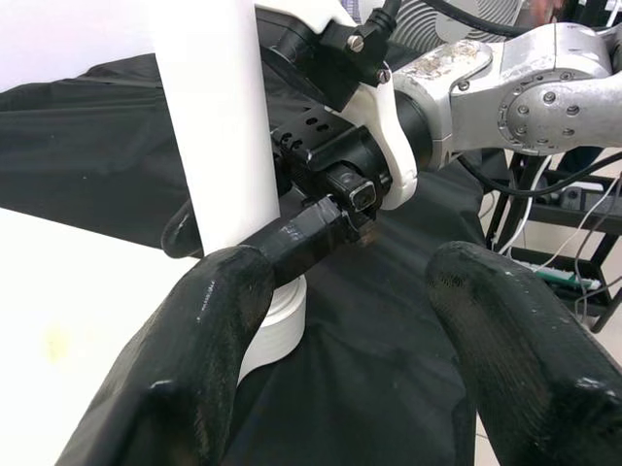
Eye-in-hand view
> Let me check the distance from the spot at (411, 407) to the spot at (551, 144). [centimeters] Reply in plain English.
Roughly 15.5 centimetres.
> The spot at (363, 85) is it farther from camera than the spot at (278, 167)?
no
> Now find how far the spot at (345, 160) is from the spot at (447, 65). [centimeters] Reply in plain English.
About 8.4 centimetres apart.
> closest to cam between the spot at (447, 65) and the spot at (360, 40)? Reply in plain English.
Going with the spot at (360, 40).
